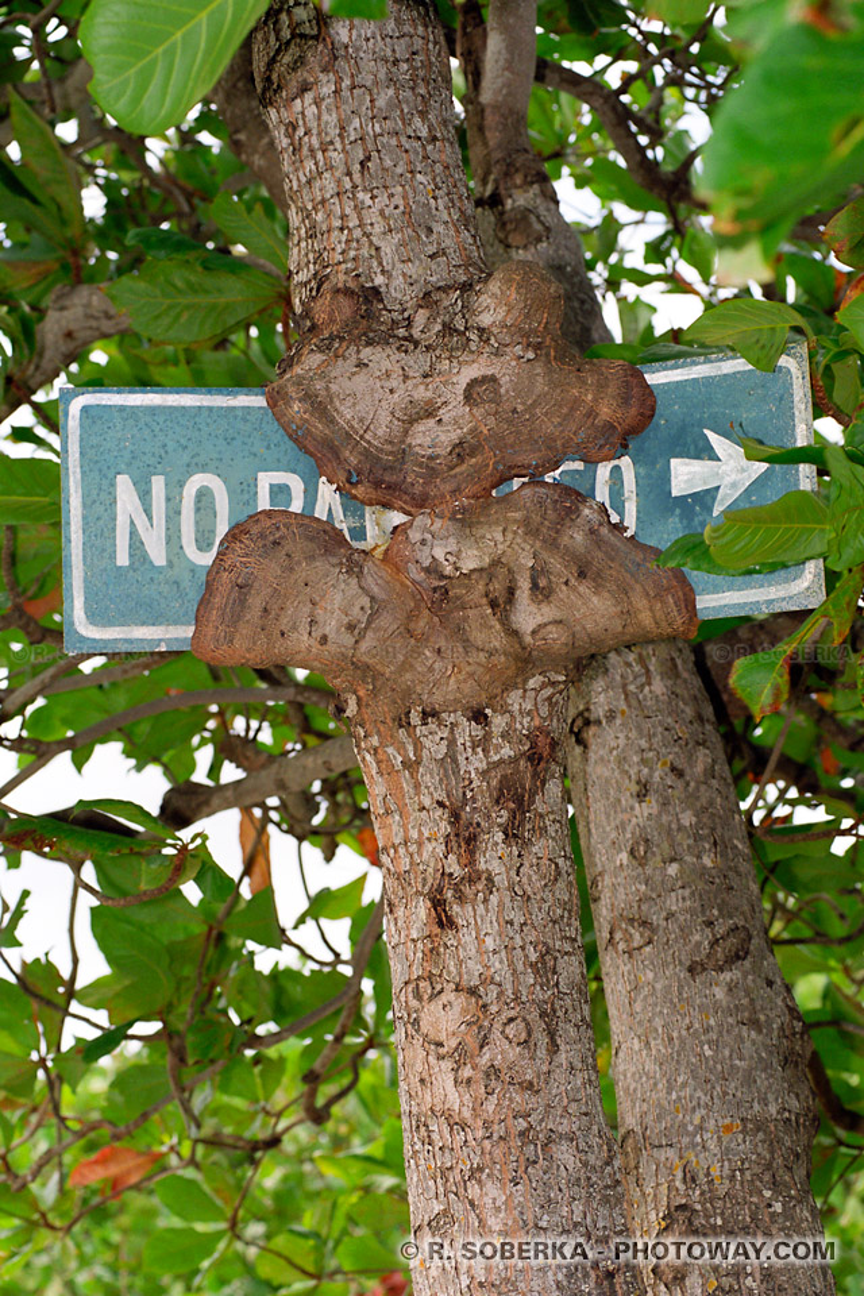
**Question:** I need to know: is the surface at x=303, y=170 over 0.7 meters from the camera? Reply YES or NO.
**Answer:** YES

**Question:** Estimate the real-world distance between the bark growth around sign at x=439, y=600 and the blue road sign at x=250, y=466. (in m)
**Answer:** around 0.222 meters

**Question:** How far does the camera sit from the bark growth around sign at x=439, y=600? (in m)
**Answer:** around 1.085 meters

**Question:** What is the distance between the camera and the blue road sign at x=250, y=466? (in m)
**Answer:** around 1.194 meters

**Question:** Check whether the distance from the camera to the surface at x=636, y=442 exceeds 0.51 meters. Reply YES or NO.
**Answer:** YES

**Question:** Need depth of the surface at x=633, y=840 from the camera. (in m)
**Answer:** around 1.293 meters

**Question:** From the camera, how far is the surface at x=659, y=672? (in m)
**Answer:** around 1.360 meters

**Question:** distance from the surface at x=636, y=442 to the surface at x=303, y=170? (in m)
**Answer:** around 0.358 meters

